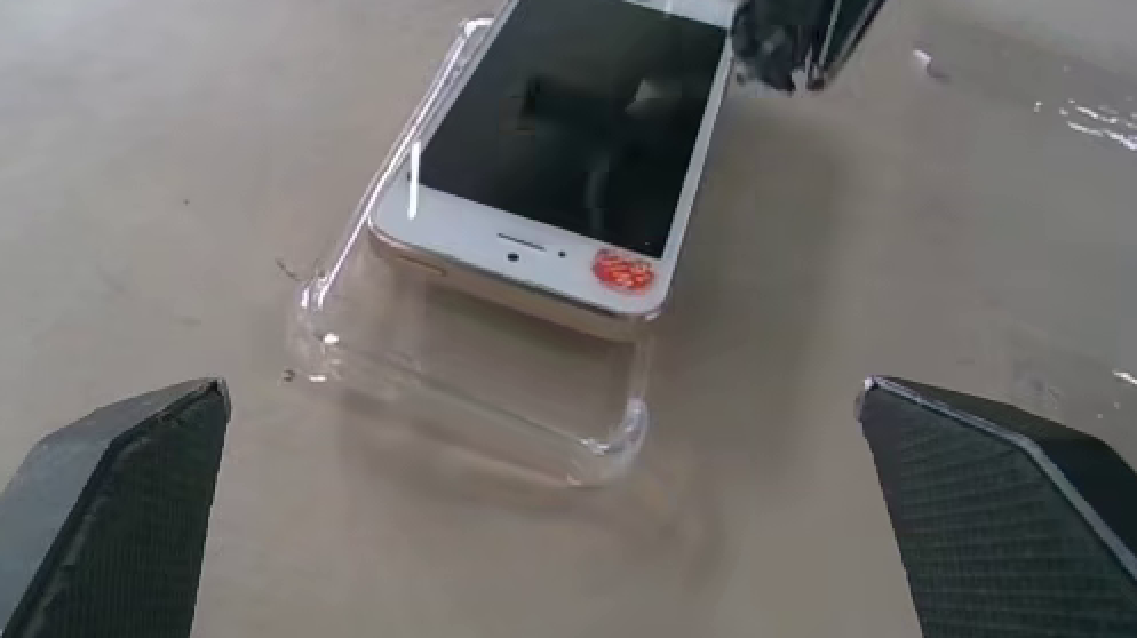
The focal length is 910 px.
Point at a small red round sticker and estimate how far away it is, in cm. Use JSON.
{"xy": [623, 273], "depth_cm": 16.1}
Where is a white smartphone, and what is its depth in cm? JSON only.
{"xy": [545, 193], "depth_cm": 17.3}
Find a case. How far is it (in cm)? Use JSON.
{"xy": [541, 399], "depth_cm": 16.5}
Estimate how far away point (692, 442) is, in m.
0.161
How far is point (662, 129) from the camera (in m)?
0.189
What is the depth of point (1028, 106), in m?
0.250
